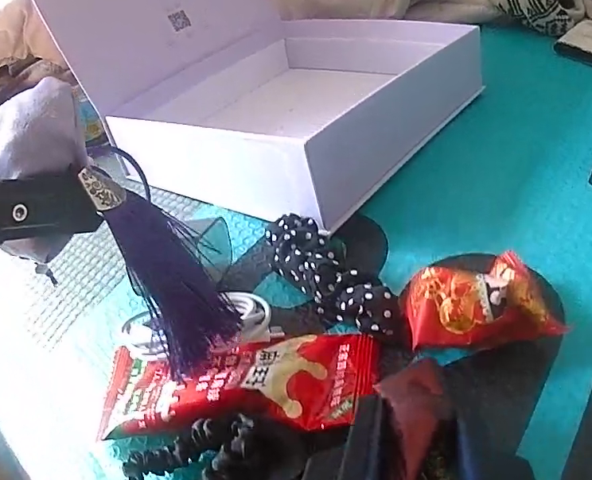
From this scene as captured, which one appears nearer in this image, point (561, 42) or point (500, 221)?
point (500, 221)

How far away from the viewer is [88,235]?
357 mm

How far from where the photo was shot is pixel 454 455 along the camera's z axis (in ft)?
0.301

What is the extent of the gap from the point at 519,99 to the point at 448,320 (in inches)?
10.74

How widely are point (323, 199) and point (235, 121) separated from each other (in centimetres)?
20.4

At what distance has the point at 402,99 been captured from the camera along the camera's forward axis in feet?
0.984

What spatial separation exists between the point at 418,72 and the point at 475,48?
0.095 m

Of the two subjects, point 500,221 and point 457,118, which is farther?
point 457,118

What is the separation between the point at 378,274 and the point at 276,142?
0.088m

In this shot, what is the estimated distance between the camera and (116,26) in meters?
0.391

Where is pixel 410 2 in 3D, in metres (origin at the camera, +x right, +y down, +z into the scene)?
(0.117, -0.277, 0.512)

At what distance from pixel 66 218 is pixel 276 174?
4.91 inches

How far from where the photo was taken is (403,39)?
0.415m

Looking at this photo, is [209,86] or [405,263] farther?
[209,86]

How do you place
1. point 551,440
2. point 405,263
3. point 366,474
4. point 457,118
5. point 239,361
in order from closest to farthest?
point 366,474, point 551,440, point 239,361, point 405,263, point 457,118

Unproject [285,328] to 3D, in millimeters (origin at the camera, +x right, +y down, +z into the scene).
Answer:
(-6, 44, 244)

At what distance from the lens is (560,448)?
16.0 centimetres

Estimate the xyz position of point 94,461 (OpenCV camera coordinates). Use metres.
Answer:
(-0.102, 0.100, 0.205)

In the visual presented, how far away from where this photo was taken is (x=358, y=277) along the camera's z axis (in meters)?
0.231

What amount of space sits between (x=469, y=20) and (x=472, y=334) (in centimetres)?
46.8

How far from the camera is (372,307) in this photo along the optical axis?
215mm

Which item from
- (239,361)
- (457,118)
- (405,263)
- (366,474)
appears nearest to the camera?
(366,474)

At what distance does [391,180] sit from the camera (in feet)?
1.045
